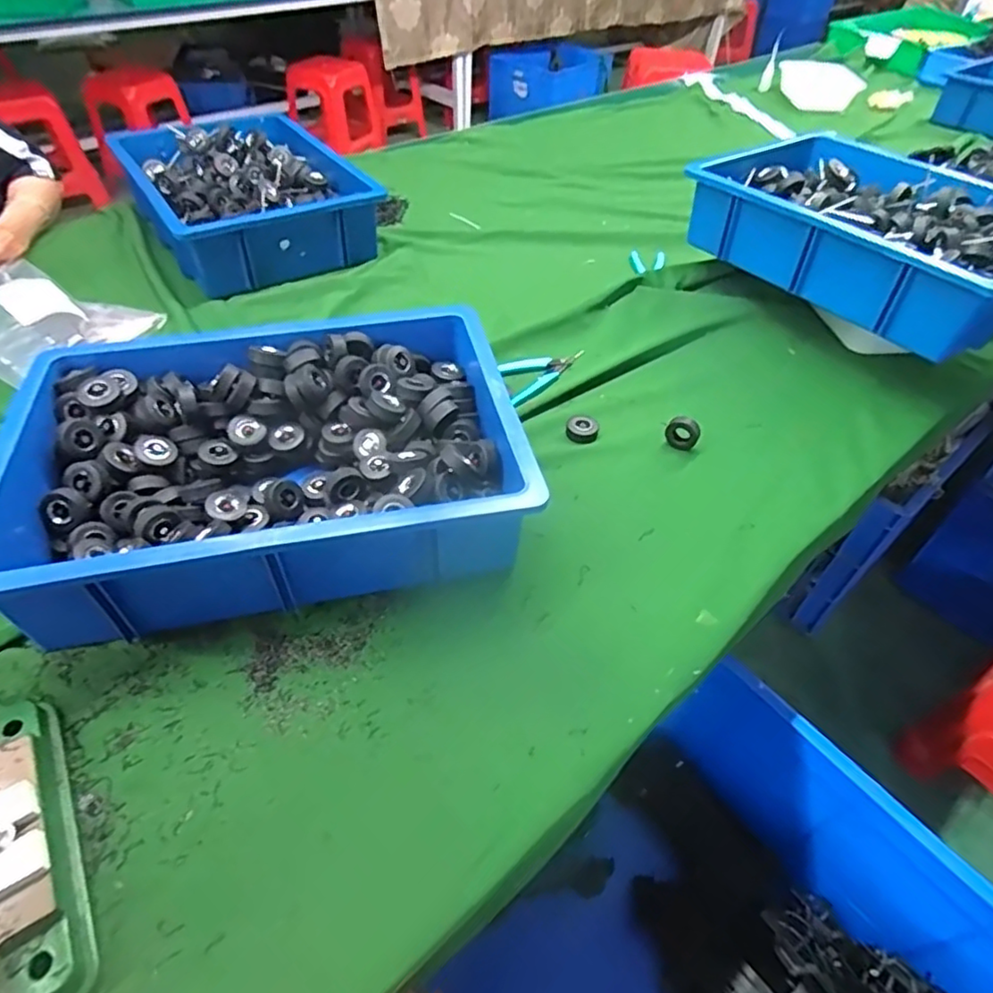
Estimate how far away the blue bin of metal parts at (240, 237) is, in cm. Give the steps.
Endpoints: (129, 192), (387, 192)
True size ≈ 41.5 cm
Size in pixels = 387 - 129 = 258 px
Focal length ≈ 620 px
Distance = focal length * true size / size in pixels = 620 * 41.5 / 258 = 99.7 cm
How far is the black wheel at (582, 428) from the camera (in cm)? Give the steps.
Endpoints: (565, 429), (599, 429)
True size ≈ 3.9 cm
Size in pixels = 599 - 565 = 34 px
Distance = focal length * true size / size in pixels = 620 * 3.9 / 34 = 71.1 cm
